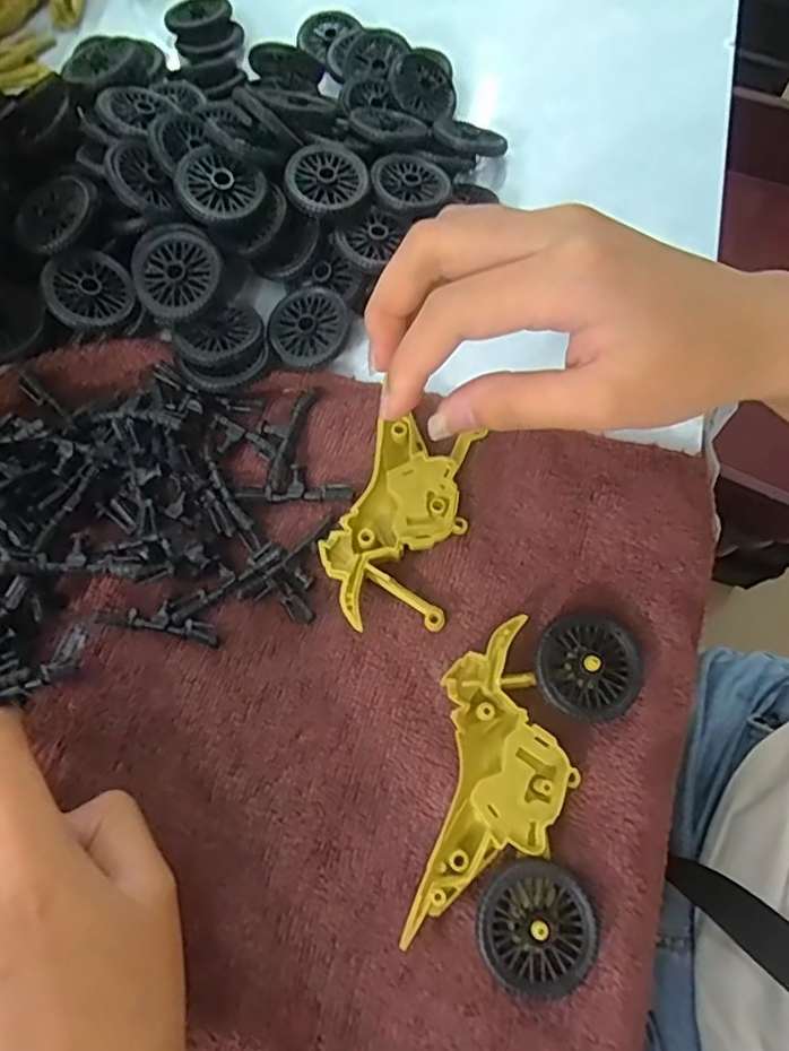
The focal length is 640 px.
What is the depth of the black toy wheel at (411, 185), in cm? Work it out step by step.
Opposite edges: (372, 185), (452, 185)
Physical size ≈ 3.7 cm
Apparent size = 452 - 372 = 80 px
Depth = focal length · physical size / apparent size = 640 · 3.7 / 80 = 29.6 cm
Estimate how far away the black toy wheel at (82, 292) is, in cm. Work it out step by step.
Opposite edges: (41, 290), (135, 290)
Physical size ≈ 4.1 cm
Apparent size = 135 - 41 = 94 px
Depth = focal length · physical size / apparent size = 640 · 4.1 / 94 = 27.9 cm
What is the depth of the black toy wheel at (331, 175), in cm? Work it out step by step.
Opposite edges: (283, 180), (369, 180)
Physical size ≈ 3.9 cm
Apparent size = 369 - 283 = 86 px
Depth = focal length · physical size / apparent size = 640 · 3.9 / 86 = 29.0 cm
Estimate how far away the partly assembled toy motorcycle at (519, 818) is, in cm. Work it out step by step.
Opposite edges: (580, 611), (512, 992)
Physical size ≈ 13.2 cm
Apparent size = √((580 - 512)² + (992 - 611)²) = 387 px
Depth = focal length · physical size / apparent size = 640 · 13.2 / 387 = 21.8 cm
